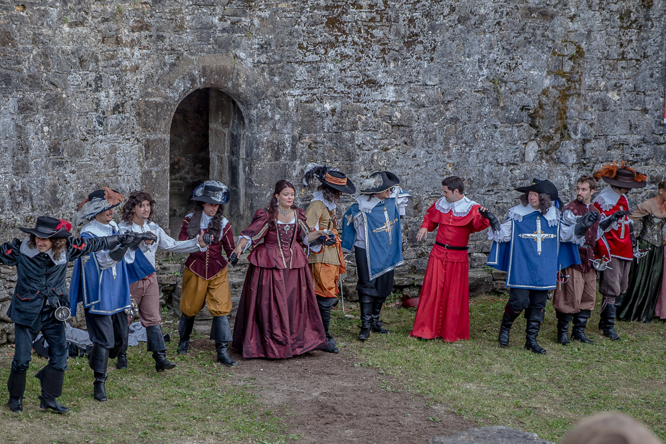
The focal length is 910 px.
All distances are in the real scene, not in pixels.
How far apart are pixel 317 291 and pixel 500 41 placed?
12.9 ft

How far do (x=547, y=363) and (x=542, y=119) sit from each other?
3.61 meters

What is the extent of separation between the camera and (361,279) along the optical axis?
9.37 meters

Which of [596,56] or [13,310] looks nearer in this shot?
[13,310]

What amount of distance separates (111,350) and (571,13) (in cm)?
660

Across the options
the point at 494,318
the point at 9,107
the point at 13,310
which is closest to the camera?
the point at 13,310

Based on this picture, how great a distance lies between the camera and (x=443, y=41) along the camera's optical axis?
1056cm

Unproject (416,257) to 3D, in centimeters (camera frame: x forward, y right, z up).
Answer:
(1099, 99, -42)

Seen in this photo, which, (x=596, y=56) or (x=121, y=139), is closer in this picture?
(x=121, y=139)

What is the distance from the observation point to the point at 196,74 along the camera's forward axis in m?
9.42

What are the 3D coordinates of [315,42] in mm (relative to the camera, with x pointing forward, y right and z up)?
(10045, -194, 1965)

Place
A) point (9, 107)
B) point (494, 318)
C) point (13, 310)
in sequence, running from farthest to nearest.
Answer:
1. point (494, 318)
2. point (9, 107)
3. point (13, 310)

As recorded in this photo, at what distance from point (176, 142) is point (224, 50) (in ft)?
6.38

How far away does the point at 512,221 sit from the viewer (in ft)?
29.6

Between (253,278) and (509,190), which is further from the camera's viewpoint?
(509,190)

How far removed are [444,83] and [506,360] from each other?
3544 mm

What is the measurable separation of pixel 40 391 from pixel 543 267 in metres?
4.75

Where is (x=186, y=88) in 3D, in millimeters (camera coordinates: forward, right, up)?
(9420, -1527, 1389)

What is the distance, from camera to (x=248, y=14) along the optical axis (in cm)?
969

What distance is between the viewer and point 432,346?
9.01 metres

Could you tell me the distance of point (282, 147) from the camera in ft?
33.0

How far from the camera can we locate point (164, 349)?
26.0 ft

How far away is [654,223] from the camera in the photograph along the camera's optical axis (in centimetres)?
1164
